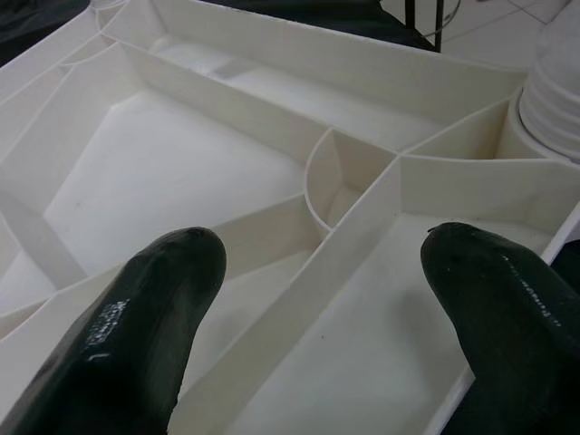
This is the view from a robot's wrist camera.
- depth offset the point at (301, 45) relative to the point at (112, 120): -3.4 cm
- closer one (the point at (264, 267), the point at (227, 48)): the point at (264, 267)
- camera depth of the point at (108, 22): 27.1 cm
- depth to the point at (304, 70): 22.2 cm
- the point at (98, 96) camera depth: 24.8 cm
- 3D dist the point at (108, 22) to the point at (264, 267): 23.9 cm
